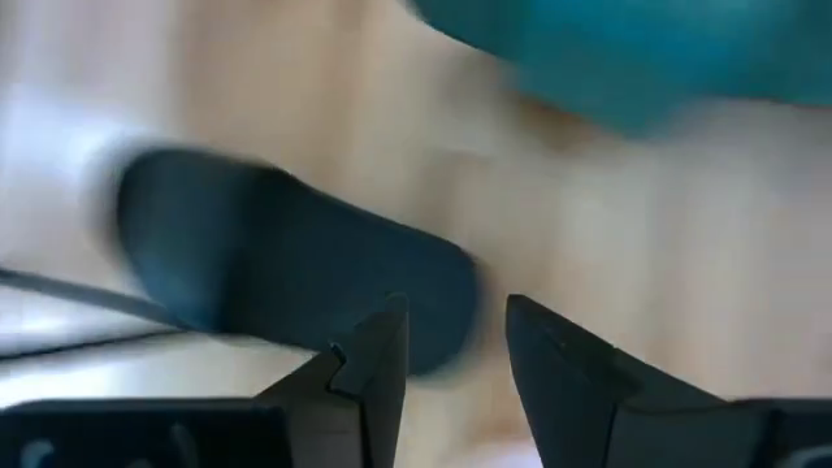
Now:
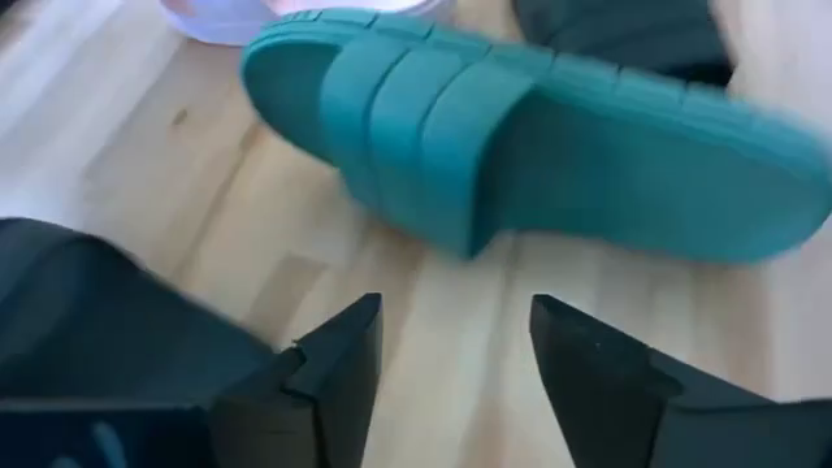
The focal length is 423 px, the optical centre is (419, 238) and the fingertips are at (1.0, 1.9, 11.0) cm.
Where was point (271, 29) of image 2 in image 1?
out of view
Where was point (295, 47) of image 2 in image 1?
out of view
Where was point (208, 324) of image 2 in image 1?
[382, 231]
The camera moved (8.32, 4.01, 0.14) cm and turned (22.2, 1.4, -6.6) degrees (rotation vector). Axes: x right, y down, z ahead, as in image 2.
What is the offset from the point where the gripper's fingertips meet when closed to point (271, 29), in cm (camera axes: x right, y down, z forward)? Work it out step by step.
Same point in image 1: out of view, so can't triangulate
Depth by eye ~ 18.5 cm
Right of the camera ~ -6.6 cm
Down from the camera ~ -9.3 cm
Offset = (right, down, depth) - fingertips = (-6.6, -9.3, 18.5) - (1.0, 1.9, 11.0) = (-7.6, -11.2, 7.5) cm
Would the fingertips close on that exact spot? no
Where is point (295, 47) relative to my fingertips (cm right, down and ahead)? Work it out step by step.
Same point in image 1: out of view, so can't triangulate
Depth by eye ~ 18.0 cm
Right of the camera = (x - centre x) * depth / focal length = (295 - 419) * 18.0 / 423 = -5.3 cm
Down from the camera = (y - centre y) * depth / focal length = (47 - 238) * 18.0 / 423 = -8.1 cm
Offset = (right, down, depth) - fingertips = (-5.3, -8.1, 18.0) - (1.0, 1.9, 11.0) = (-6.3, -10.0, 7.0) cm
Would the fingertips close on that exact spot? no
